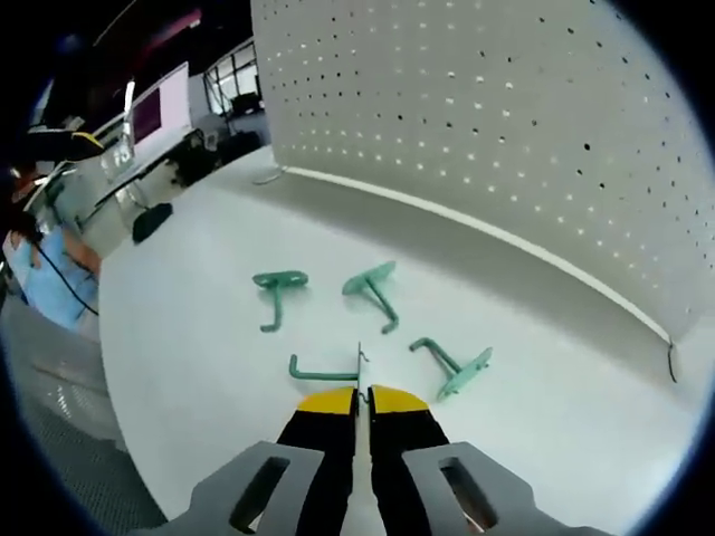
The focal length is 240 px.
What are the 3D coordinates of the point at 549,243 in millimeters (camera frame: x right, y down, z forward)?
(188, -33, 182)

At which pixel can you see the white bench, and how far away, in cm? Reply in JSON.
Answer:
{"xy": [179, 324], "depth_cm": 16.5}

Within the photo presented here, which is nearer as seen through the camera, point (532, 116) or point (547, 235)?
point (532, 116)

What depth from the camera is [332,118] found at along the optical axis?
0.244 m

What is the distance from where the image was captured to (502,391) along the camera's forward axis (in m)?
0.118

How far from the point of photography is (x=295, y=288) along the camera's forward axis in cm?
18.6

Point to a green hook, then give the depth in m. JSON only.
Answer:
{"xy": [321, 376], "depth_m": 0.135}

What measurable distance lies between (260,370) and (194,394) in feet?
0.195

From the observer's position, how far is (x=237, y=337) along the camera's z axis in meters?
0.157

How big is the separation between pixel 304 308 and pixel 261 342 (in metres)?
0.041

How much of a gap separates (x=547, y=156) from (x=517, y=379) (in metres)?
0.178

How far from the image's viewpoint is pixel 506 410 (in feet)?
0.358

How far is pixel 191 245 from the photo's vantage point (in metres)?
0.245

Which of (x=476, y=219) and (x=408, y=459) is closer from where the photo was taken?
(x=408, y=459)

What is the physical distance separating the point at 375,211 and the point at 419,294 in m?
0.120

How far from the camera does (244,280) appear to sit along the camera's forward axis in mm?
196

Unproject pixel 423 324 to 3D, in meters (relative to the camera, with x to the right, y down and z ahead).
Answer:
(0.043, 0.033, 0.158)

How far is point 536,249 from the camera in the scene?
19.4 cm

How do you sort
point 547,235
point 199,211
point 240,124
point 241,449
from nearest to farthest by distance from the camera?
point 241,449, point 547,235, point 199,211, point 240,124
